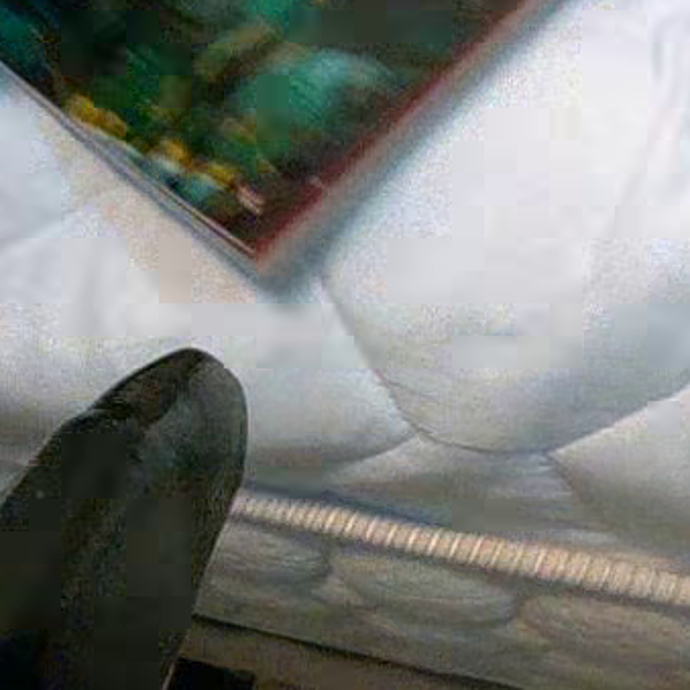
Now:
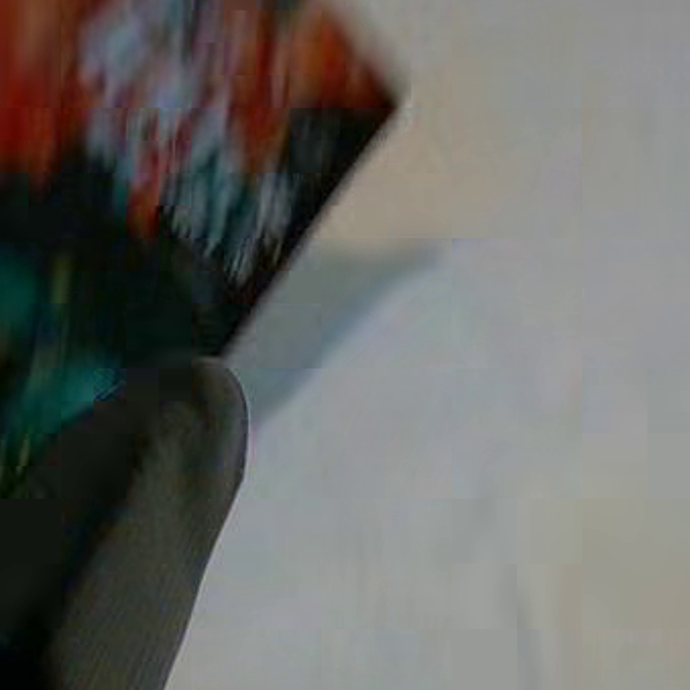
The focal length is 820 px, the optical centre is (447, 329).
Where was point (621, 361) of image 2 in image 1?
out of view
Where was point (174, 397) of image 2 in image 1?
on the gripper
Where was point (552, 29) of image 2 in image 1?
out of view
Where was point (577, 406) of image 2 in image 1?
out of view
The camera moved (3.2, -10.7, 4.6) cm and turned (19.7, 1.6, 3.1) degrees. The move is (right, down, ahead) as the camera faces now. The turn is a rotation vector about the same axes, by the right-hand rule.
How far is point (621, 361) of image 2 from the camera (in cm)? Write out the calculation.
Match in image 1: out of view, so can't triangulate
Depth ≈ 28.1 cm
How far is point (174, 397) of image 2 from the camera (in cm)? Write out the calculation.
Match in image 1: it moves with the camera, so can't triangulate
Depth ≈ 8.5 cm
